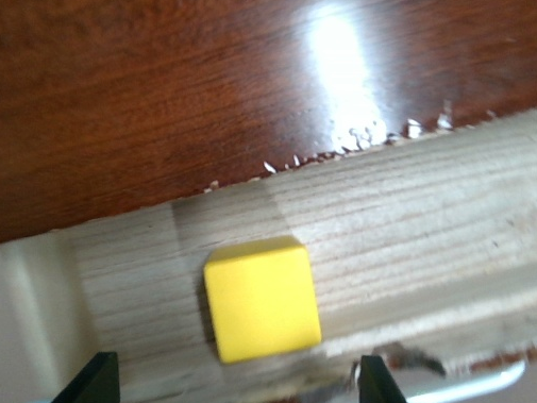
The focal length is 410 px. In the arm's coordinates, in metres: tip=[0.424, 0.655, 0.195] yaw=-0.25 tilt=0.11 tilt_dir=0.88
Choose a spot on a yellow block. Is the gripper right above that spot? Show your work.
Yellow block: pixel (259, 282)
Spot straight below the gripper: (244, 337)
Error right in the picture ~ 0.008 m
Error up in the picture ~ 0.027 m
Picture right, in the arm's axes = (cos(yaw), sin(yaw)) = (cos(-0.25), sin(-0.25)) = (0.969, -0.247)
Picture up, in the arm's axes = (-sin(yaw), cos(yaw)) = (0.247, 0.969)
Move = error right * picture right + error up * picture up = 0.008 * (0.969, -0.247) + 0.027 * (0.247, 0.969) = (0.014, 0.024) m
Target = tip + move = (0.424, 0.655) + (0.014, 0.024) = (0.438, 0.679) m
Length of the move = sqrt(0.014**2 + 0.024**2) = 0.028 m
Lined up (within 0.02 m)? 0.028 >= 0.02, so no
